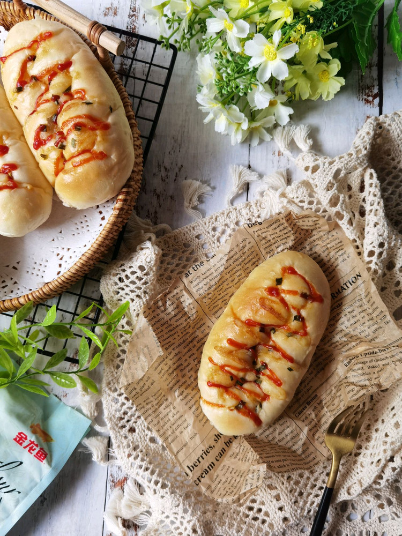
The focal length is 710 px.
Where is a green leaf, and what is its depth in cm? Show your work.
Position in the image: (27, 362)
Edge pixels: (16, 378), (36, 348)
Apparent span = √((36 − 16)² + (378 − 348)²) = 36 px
Real span ≈ 2.5 cm
Distance from the camera = focal length × real span ÷ apparent span = 710 × 2.5 ÷ 36 = 49.3 cm
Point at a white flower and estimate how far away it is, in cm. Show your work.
Position in the image: (269, 56)
Edge pixels: (247, 41), (288, 70)
Apparent span = √((288 − 247)² + (70 − 41)²) = 50 px
Real span ≈ 3.4 cm
Distance from the camera = focal length × real span ÷ apparent span = 710 × 3.4 ÷ 50 = 48.3 cm
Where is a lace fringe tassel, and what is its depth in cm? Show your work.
Position in the image: (141, 231)
Edge pixels: (124, 236), (168, 225)
Apparent span = √((168 − 124)² + (236 − 225)²) = 45 px
Real span ≈ 3.4 cm
Distance from the camera = focal length × real span ÷ apparent span = 710 × 3.4 ÷ 45 = 53.6 cm
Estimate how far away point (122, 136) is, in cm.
49.6
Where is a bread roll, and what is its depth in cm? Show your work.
Position in the image: (262, 343)
Edge pixels: (221, 431), (306, 256)
Apparent span = √((306 − 221)² + (431 − 256)²) = 195 px
Real span ≈ 13.8 cm
Distance from the camera = focal length × real span ÷ apparent span = 710 × 13.8 ÷ 195 = 50.2 cm
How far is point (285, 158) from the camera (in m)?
0.562
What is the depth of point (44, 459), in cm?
53.2
